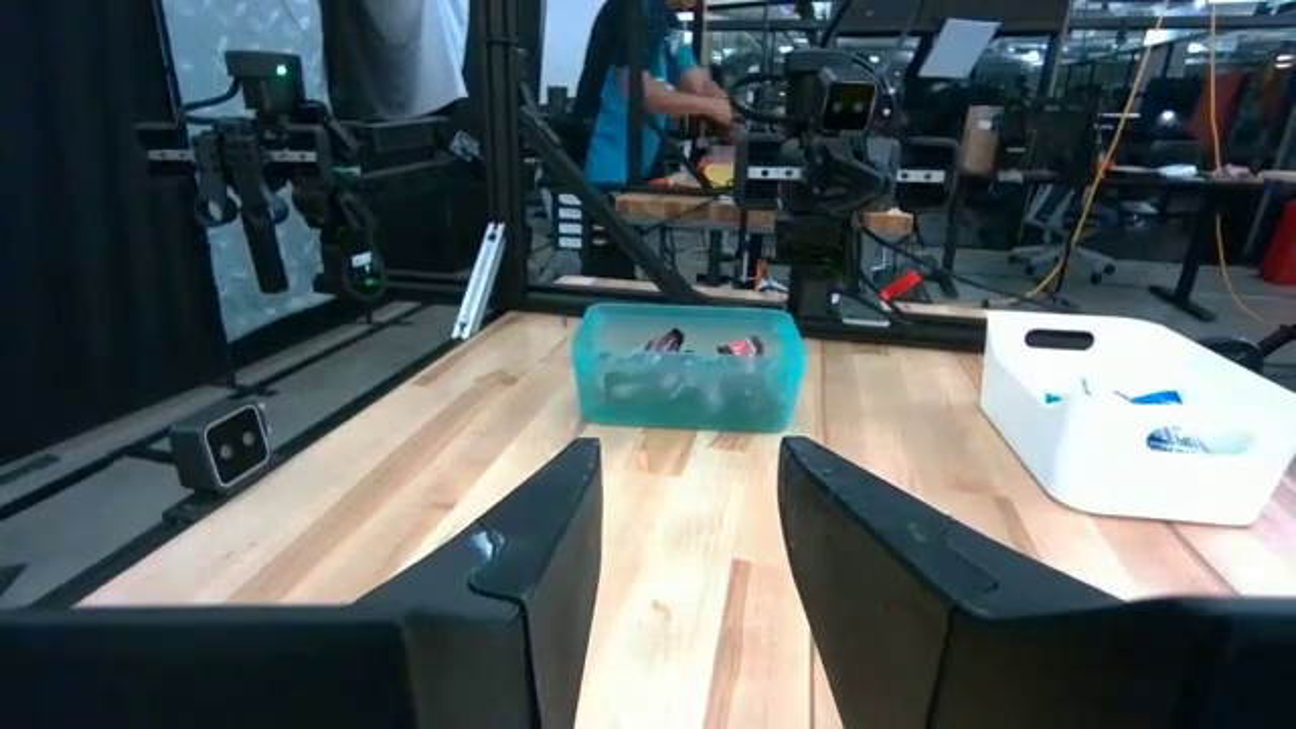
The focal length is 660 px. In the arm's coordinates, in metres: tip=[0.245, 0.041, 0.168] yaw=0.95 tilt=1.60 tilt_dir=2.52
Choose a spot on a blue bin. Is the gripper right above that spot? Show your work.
Blue bin: at (695, 387)
Where the gripper would land: below the picture
Error right in the picture ≈ 0.031 m
Error up in the picture ≈ 0.374 m
Picture right, in the arm's axes = (cos(yaw), sin(yaw)) = (cos(0.95), sin(0.95)) = (0.582, 0.813)
Picture up, in the arm's axes = (-sin(yaw), cos(yaw)) = (-0.813, 0.582)
Move = error right × picture right + error up × picture up = 0.031 × (0.582, 0.813) + 0.374 × (-0.813, 0.582) = (-0.286, 0.243) m
Target = tip + move = (0.245, 0.041) + (-0.286, 0.243) = (-0.041, 0.284) m
Length of the move = √((-0.286)² + 0.243²) = 0.375 m
Lined up (within 0.02 m)? 0.375 ≥ 0.02, so no
